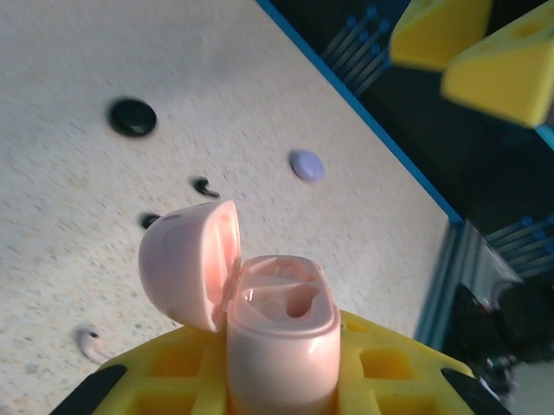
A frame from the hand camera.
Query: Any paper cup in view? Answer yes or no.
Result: no
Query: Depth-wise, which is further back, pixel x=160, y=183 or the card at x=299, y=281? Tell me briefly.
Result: I can't answer that: there isn't a card in the photo.
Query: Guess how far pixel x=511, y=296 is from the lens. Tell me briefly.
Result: Maybe 0.432 m.
